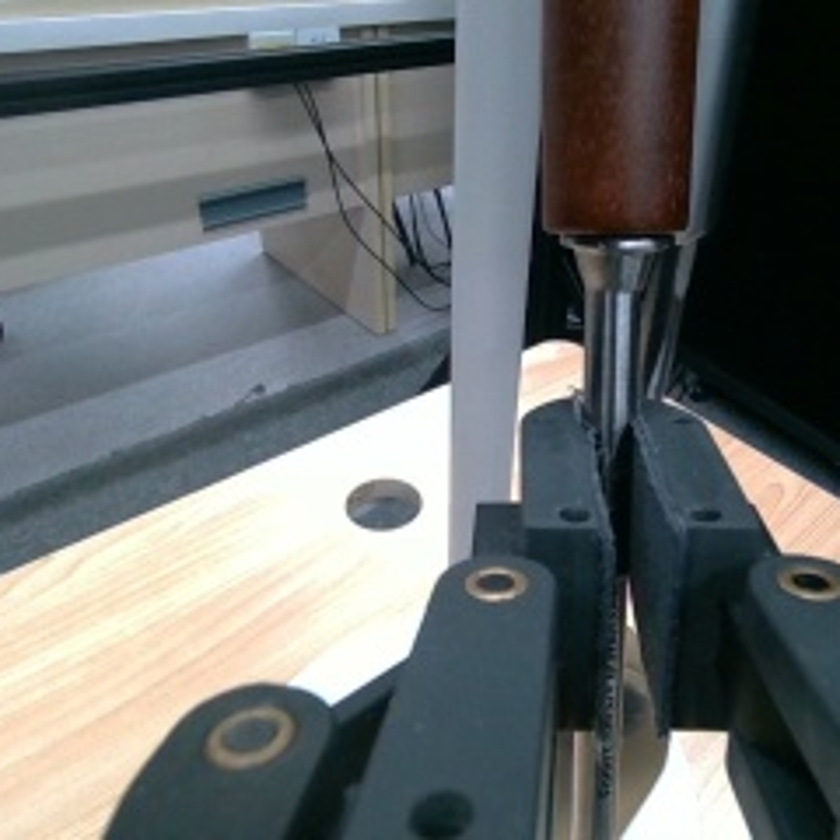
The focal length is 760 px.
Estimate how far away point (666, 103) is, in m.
0.09
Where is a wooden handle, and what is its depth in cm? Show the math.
Location: (621, 43)
Edge pixels: (544, 117), (691, 117)
Apparent size = 691 - 544 = 147 px
Real size ~ 1.8 cm
Distance = focal length * real size / apparent size = 760 * 1.8 / 147 = 9.3 cm
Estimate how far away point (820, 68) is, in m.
1.14
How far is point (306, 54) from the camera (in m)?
1.01
